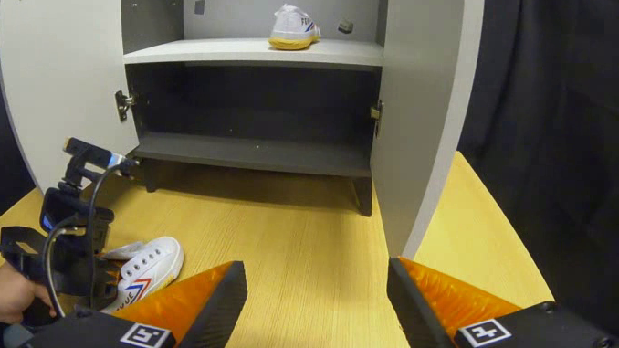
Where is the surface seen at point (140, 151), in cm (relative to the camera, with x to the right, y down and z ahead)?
(-33.1, -4.0, 49.9)

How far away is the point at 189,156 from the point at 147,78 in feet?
0.749

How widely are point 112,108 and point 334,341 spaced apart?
54.2 cm

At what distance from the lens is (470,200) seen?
1.946 ft

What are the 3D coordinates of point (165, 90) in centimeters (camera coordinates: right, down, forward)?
(-34.5, -21.4, 60.6)

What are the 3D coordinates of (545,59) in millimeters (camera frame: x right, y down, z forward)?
(769, -381, 637)

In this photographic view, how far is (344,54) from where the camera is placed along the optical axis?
0.392 meters

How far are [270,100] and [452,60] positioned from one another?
625mm

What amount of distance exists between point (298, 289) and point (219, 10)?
2.307 feet

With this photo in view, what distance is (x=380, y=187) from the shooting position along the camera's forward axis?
1.285ft

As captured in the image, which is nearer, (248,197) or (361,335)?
(361,335)

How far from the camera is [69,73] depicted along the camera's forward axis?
29.7 centimetres

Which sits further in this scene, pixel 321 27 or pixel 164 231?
pixel 321 27

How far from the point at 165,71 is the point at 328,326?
0.665 meters

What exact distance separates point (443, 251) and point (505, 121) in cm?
72.5

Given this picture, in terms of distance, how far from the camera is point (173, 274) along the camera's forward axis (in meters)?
0.388

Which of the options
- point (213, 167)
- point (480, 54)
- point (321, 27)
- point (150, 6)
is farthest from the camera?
point (480, 54)

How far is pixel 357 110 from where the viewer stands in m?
0.723

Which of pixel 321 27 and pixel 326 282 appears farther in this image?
pixel 321 27

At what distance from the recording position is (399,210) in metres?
0.290

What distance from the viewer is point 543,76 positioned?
0.664m

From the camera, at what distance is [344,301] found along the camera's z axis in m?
0.389

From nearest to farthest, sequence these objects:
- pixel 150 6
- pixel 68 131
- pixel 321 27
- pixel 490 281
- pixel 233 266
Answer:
pixel 233 266 < pixel 68 131 < pixel 490 281 < pixel 150 6 < pixel 321 27
